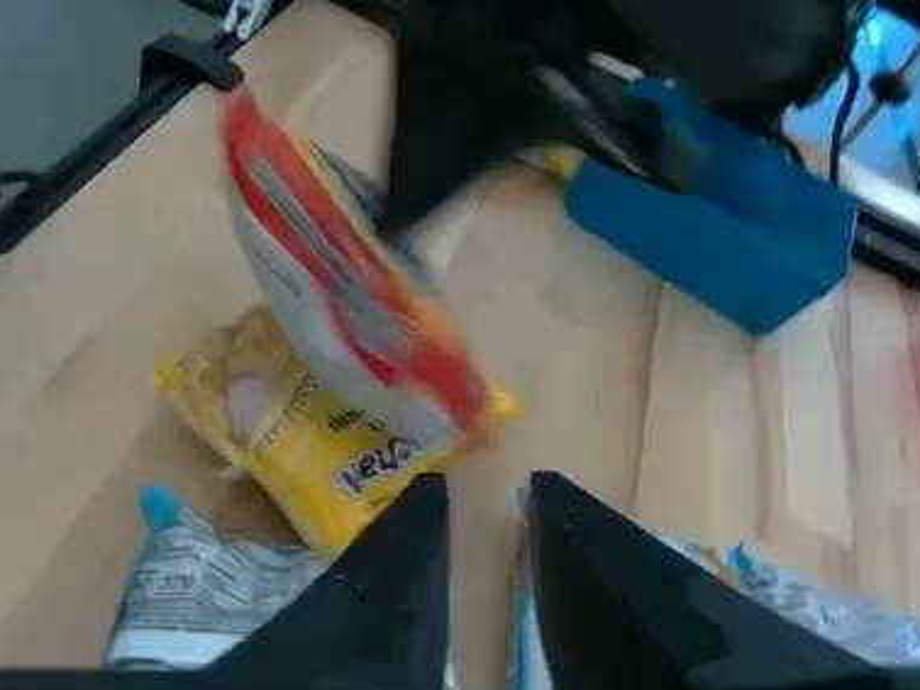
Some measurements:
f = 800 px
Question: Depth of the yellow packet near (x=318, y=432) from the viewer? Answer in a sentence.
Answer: As far as I can tell, the yellow packet near (x=318, y=432) is 318 mm from the camera.

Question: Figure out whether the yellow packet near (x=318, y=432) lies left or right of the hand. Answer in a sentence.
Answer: With the gripper as reference, the yellow packet near (x=318, y=432) sits to the left.

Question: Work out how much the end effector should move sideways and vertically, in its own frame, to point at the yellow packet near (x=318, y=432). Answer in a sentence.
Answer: To line the gripper up with the yellow packet near (x=318, y=432) in its own frame, it should move 52 mm left and 82 mm down.

